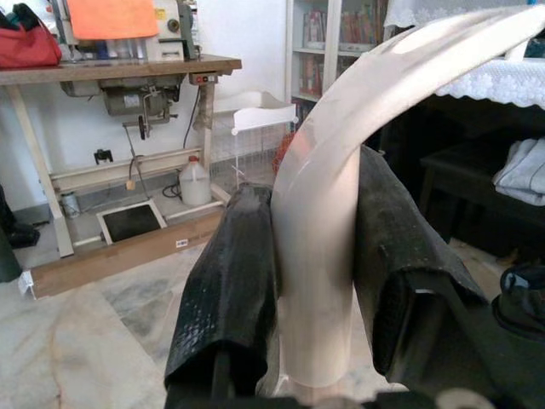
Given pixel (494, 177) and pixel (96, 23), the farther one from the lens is pixel (96, 23).
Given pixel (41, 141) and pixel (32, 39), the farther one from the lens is pixel (41, 141).
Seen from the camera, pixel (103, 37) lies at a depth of 1106 millimetres.
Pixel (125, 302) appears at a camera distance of 1064 millimetres.
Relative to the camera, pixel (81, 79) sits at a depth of 1018 millimetres.
